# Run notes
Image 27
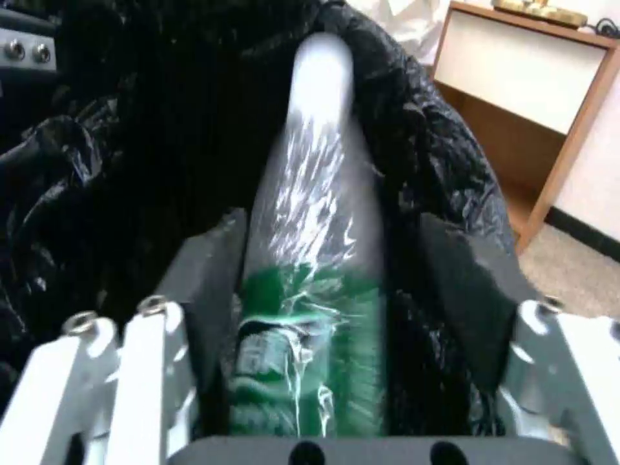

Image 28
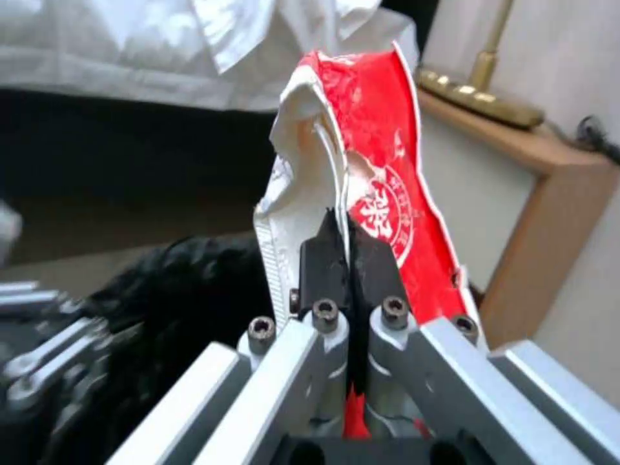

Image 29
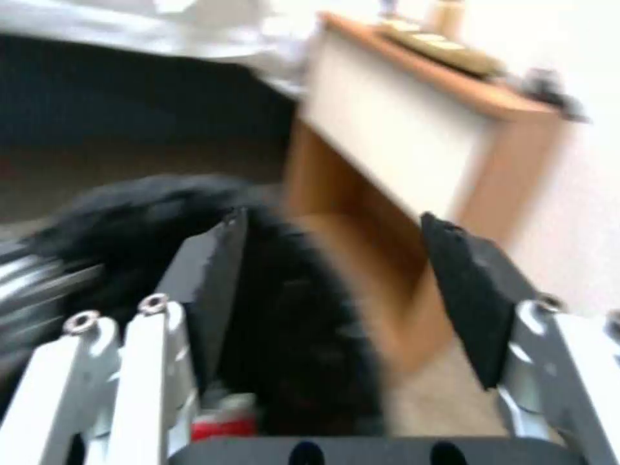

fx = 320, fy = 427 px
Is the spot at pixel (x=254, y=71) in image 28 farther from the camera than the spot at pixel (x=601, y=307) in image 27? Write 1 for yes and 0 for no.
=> 0
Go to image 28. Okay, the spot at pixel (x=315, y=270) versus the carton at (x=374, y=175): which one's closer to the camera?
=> the spot at pixel (x=315, y=270)
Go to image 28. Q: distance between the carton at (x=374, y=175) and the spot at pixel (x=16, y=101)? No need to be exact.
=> 585 mm
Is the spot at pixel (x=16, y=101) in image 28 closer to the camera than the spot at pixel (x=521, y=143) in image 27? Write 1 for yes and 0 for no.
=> 1
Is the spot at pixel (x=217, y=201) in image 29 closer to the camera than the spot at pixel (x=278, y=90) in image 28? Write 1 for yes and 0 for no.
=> 1
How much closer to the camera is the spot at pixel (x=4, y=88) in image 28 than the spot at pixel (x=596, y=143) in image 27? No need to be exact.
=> 540 mm
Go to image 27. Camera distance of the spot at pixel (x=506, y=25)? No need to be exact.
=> 810 mm
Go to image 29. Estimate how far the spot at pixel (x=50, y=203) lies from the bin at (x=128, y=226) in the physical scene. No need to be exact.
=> 693 mm
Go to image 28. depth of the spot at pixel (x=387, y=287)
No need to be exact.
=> 104 mm
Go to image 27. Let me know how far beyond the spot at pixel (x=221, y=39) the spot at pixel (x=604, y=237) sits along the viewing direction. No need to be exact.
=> 813 mm
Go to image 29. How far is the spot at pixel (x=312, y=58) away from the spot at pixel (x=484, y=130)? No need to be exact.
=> 372 mm
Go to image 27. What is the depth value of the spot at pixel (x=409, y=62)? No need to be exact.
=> 189 mm
